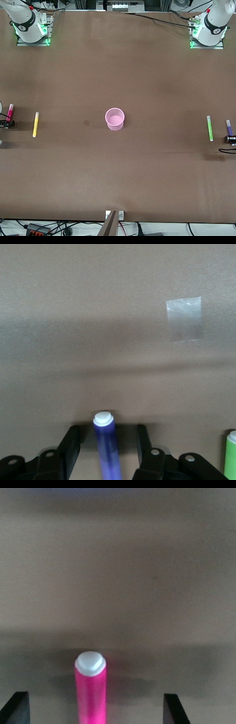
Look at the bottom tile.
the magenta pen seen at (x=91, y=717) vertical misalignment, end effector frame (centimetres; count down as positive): 0.3
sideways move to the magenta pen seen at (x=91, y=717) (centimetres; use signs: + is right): -0.3
